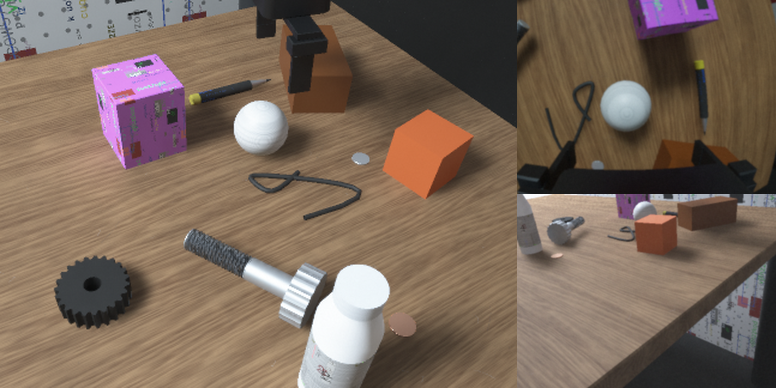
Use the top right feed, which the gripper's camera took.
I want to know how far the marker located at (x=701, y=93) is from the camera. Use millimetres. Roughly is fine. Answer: Around 217 millimeters.
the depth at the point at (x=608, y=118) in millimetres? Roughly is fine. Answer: Around 168 millimeters.
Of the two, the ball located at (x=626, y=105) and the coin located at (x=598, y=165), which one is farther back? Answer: The coin.
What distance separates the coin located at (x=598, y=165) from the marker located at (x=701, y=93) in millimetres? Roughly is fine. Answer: Around 181 millimeters.
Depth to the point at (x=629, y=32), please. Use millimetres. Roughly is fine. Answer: Around 198 millimeters.
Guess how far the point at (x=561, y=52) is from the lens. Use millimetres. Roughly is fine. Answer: Around 190 millimeters.
